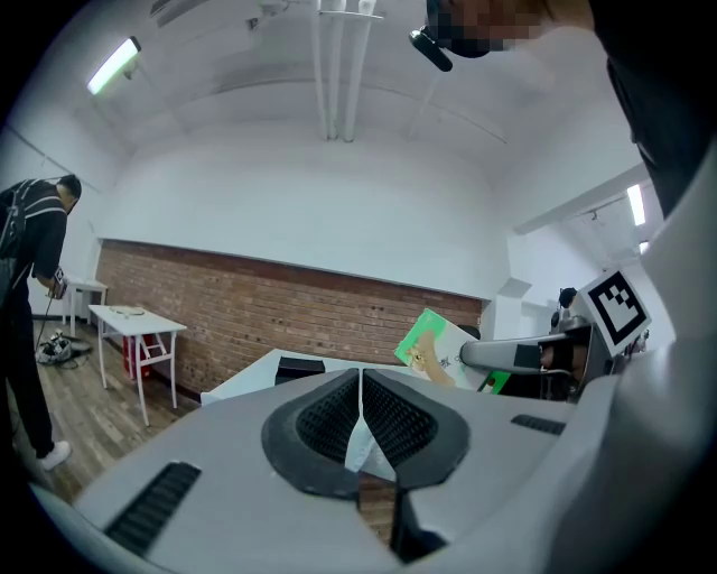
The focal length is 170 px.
Q1. Find the depth of point (x=350, y=344). Answer in meters.
A1. approximately 1.28 m

Q2. Can you tell if point (x=303, y=232) is more than 2.7 m away from the camera? Reply YES or NO.
A2. NO

Q3. Compute the depth of point (x=307, y=342) in camera coordinates. Answer in meters.
A3. approximately 1.24 m

Q4. How far is point (x=363, y=153) from me, looking through this camera, in meters?
A4. approximately 1.35 m

Q5. Depth reading at point (x=412, y=132), in meters?
A5. approximately 1.36 m

Q6. How far does the camera sit from point (x=335, y=274), in meters?
A6. approximately 1.33 m

Q7. Depth estimate for point (x=364, y=240), please. Answer in meters.
A7. approximately 1.26 m

